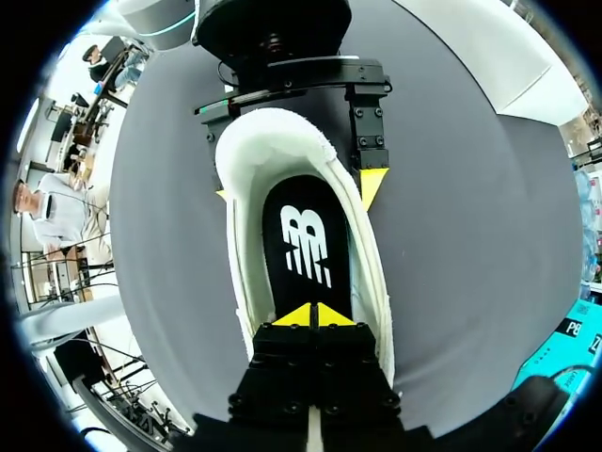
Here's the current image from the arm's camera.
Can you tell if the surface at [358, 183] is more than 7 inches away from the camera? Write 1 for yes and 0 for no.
0
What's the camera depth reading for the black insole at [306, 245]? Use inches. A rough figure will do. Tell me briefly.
5 inches.
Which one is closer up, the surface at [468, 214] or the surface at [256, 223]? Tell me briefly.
The surface at [256, 223], it seems.
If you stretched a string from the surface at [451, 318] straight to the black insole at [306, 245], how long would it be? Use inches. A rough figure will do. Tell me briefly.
Just about 7 inches.
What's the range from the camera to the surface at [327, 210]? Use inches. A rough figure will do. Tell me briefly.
It's roughly 5 inches from the lens.
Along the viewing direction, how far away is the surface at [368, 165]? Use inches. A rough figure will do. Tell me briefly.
Somewhere near 5 inches.
